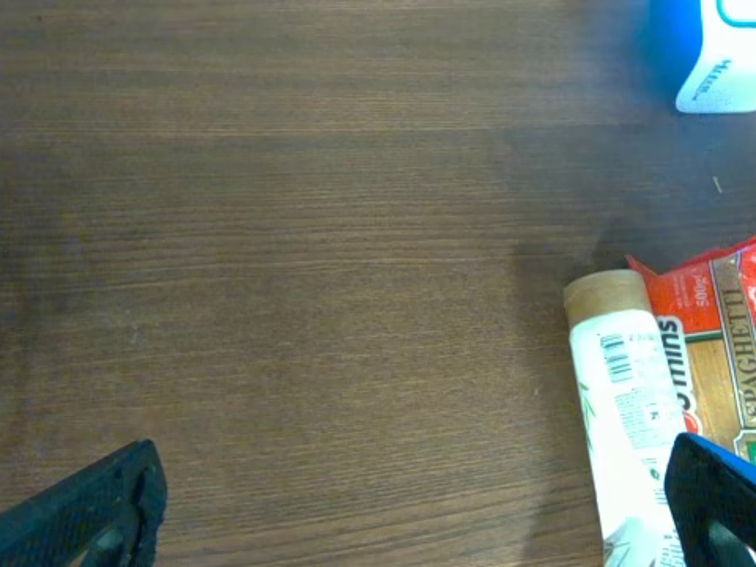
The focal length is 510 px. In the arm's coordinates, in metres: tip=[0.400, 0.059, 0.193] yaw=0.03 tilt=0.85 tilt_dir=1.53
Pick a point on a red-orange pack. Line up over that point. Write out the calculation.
Red-orange pack: at (712, 296)
Spot straight below the gripper: (384, 483)
Error right in the image: about 0.183 m
Error up in the image: about 0.102 m
Image right, in the arm's axes = (cos(yaw), sin(yaw)) = (cos(0.03), sin(0.03)) = (1.000, 0.030)
Image up, in the arm's axes = (-sin(yaw), cos(yaw)) = (-0.030, 1.000)
Move = error right * image right + error up * image up = 0.183 * (1.000, 0.030) + 0.102 * (-0.030, 1.000) = (0.180, 0.107) m
Target = tip + move = (0.400, 0.059) + (0.180, 0.107) = (0.580, 0.166) m
Distance to move = sqrt(0.180^2 + 0.107^2) = 0.209 m
Lined up before moving (within 0.02 m)? 0.209 >= 0.02, so no
